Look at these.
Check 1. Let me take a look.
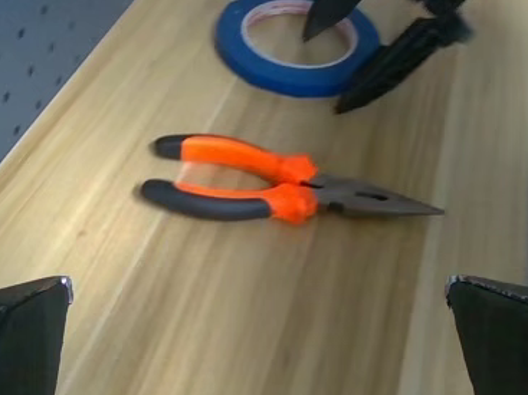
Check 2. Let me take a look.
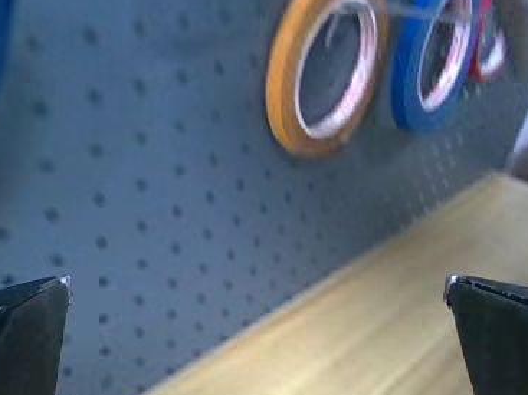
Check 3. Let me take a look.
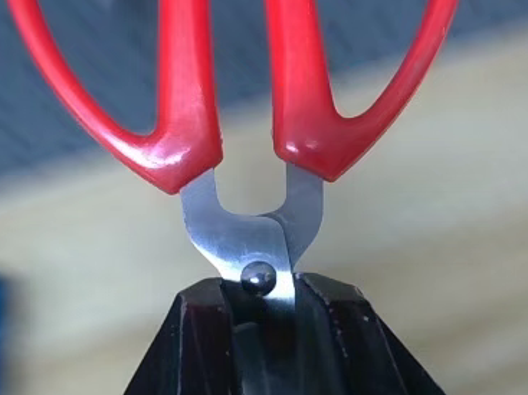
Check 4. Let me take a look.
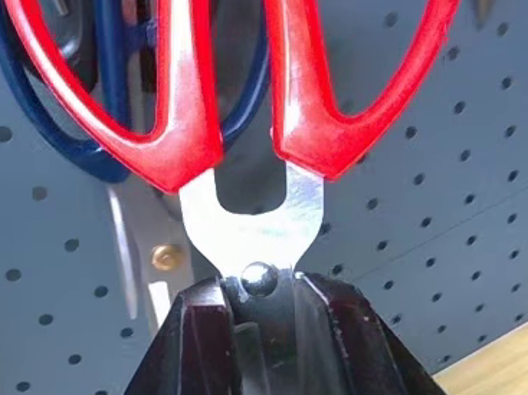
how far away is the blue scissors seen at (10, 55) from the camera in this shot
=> about 14.5 cm
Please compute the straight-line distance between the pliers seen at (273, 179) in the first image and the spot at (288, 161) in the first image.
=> about 1.3 cm
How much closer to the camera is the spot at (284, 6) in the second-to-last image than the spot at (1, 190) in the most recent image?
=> 9.2 cm
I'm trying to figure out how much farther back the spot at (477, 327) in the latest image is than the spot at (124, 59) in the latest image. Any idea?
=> about 16.2 cm
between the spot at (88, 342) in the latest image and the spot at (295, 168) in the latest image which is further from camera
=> the spot at (88, 342) in the latest image
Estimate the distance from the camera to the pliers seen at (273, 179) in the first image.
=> about 32.3 cm
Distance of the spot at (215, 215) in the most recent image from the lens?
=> about 10.1 cm
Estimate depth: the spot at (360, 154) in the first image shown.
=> about 35.0 cm
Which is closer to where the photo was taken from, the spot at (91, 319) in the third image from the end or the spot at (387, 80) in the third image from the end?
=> the spot at (91, 319) in the third image from the end
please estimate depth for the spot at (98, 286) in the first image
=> about 26.7 cm
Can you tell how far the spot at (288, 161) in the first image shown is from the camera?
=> about 32.1 cm
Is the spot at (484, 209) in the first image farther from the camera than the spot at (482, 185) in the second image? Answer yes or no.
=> no
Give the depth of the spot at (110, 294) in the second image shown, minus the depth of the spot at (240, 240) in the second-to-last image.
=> 18.7 cm
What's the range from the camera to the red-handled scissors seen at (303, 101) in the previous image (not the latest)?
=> about 9.8 cm
